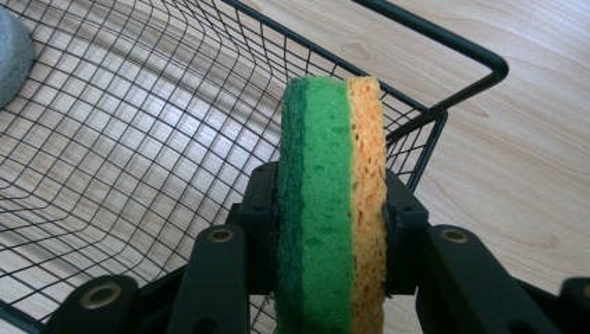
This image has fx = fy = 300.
The distance between the lens and the spot at pixel [117, 36] is one hundred ninety-nine millimetres.
Looking through the camera, the spot at pixel [356, 86] is about eighty-three millimetres away.
Relative to the camera, the spot at pixel [504, 208] sits at a depth of one hundred ninety-six millimetres.
The camera is separated from the spot at pixel [519, 194] by one hundred ninety-eight millimetres.
The depth of the spot at pixel [59, 237] is one hundred eighty-two millimetres.
Measured from the camera, the spot at pixel [407, 31] is two hundred twelve millimetres away.
From the look of it, the spot at pixel [352, 162] is seventy-seven millimetres from the camera.
